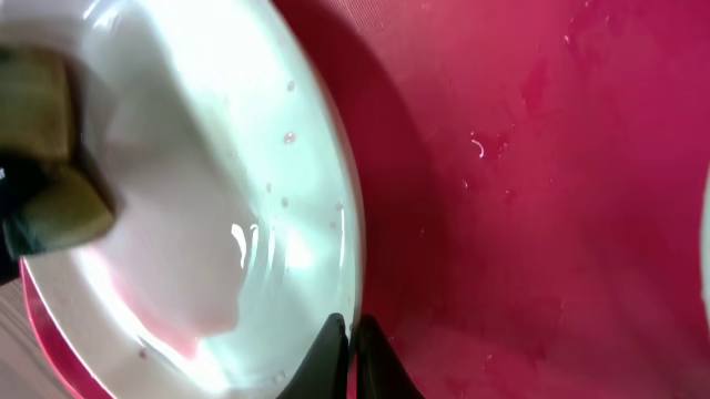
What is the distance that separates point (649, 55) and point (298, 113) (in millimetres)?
80

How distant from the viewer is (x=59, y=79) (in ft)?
0.472

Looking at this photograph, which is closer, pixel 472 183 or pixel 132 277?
pixel 472 183

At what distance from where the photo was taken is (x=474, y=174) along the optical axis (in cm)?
8.9

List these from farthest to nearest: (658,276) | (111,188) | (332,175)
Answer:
(111,188) → (332,175) → (658,276)

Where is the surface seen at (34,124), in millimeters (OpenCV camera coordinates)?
(-126, -29, 142)

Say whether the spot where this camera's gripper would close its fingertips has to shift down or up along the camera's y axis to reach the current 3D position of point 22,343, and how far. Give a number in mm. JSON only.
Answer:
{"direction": "down", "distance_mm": 71}

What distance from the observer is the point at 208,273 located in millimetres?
139

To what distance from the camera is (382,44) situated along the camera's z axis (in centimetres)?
9.2

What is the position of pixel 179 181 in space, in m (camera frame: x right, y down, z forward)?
(-0.065, -0.006, 0.135)

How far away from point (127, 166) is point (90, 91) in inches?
1.32

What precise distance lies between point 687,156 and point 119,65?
0.171 meters

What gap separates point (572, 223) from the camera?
0.081 metres

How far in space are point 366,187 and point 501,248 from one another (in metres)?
0.039

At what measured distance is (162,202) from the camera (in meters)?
0.142

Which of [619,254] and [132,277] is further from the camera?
[132,277]

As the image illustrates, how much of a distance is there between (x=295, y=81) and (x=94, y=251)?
0.135m

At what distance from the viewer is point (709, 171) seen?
69mm

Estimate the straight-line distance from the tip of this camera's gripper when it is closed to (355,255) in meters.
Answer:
0.021

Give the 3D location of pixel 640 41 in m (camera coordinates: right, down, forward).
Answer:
(0.056, -0.031, 0.070)

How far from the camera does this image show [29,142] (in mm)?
142

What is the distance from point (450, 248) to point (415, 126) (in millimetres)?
34

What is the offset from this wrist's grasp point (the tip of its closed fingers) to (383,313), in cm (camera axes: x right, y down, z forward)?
(1.0, 0.0, 1.5)

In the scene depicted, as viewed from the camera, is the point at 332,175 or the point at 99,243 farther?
the point at 99,243

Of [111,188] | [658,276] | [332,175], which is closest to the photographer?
[658,276]

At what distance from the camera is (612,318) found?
82 millimetres

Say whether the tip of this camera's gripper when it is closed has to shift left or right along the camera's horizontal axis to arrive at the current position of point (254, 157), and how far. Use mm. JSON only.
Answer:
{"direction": "left", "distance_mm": 31}
